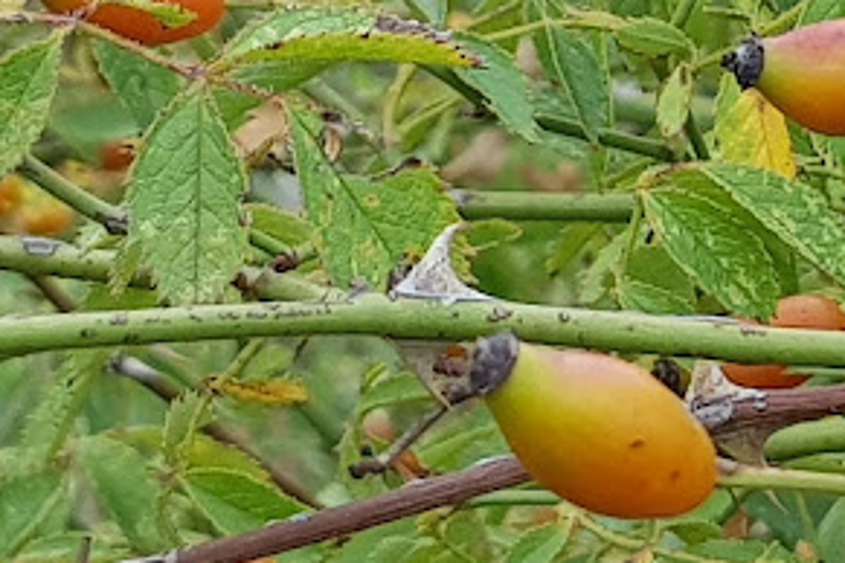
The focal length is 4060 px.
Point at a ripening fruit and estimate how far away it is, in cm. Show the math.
Pixel: (596, 430)
Edges: (474, 358), (709, 494)
Apparent span = √((709 − 474)² + (494 − 358)²) = 272 px
Actual span ≈ 2.2 cm
Depth = focal length × actual span ÷ apparent span = 4060 × 2.2 ÷ 272 = 32.8 cm
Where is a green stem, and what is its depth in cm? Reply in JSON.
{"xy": [431, 326], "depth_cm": 33.9}
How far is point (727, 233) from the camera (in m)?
0.379
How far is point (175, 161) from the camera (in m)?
0.364
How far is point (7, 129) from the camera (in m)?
0.373
